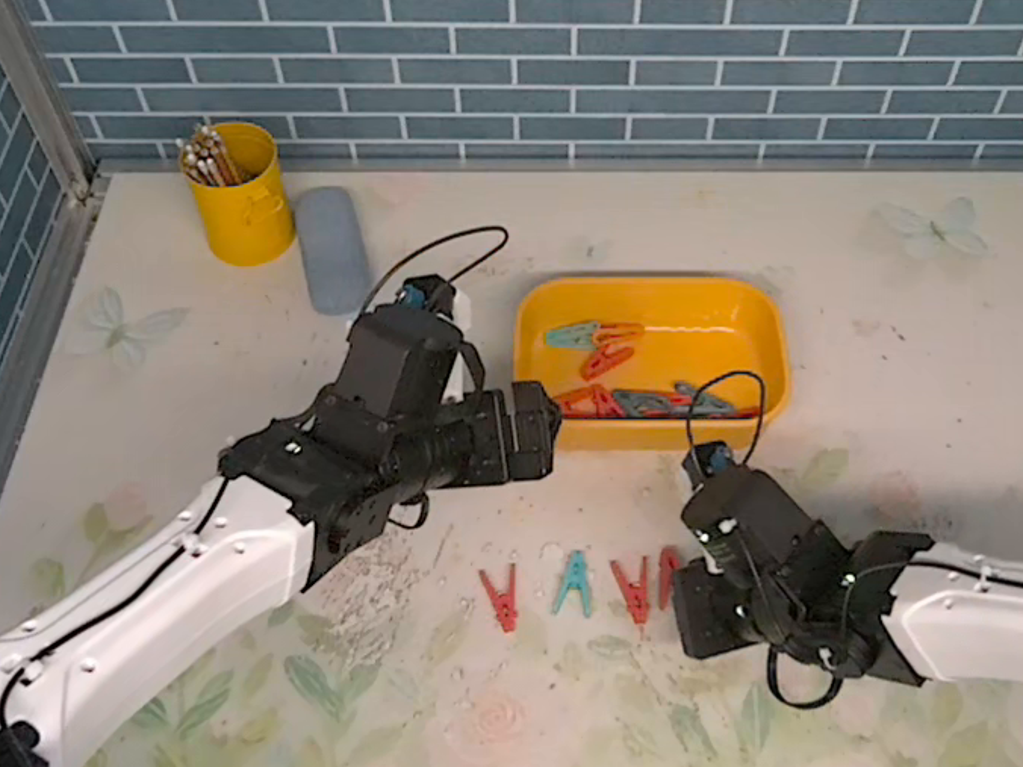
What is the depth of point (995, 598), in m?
0.58
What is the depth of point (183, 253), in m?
1.16
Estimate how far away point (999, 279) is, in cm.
114.4
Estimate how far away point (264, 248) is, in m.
1.14
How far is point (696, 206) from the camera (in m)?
1.22
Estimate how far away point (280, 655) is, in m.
0.89
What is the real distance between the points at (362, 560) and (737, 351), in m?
0.40
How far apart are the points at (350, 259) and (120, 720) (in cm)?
66.3
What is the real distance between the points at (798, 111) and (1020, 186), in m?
0.26
